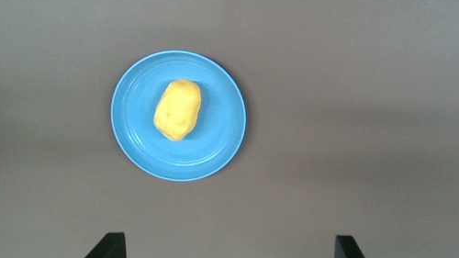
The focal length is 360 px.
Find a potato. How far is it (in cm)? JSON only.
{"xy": [178, 106], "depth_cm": 49.1}
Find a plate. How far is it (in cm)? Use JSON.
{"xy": [196, 157], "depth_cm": 55.0}
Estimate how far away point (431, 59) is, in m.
0.522
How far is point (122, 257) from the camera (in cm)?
14.4
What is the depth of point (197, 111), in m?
0.513
